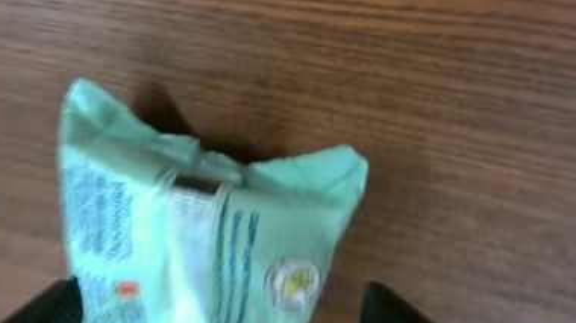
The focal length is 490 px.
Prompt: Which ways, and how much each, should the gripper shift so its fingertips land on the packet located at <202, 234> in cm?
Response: 0.4 centimeters left, 0.4 centimeters up and 1.6 centimeters forward, gripper frame.

